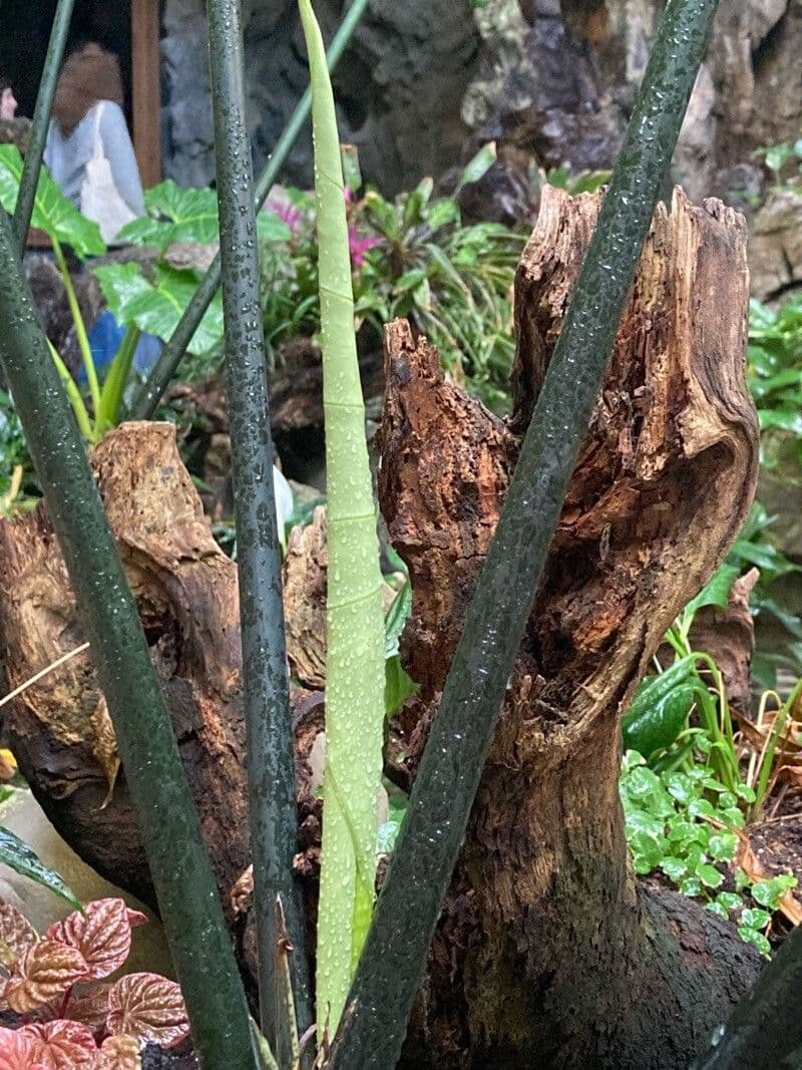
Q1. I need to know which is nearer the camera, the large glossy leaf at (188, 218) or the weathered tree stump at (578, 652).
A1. weathered tree stump

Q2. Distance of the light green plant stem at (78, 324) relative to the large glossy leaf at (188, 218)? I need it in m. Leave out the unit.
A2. 0.22

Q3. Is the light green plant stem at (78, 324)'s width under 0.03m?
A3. yes

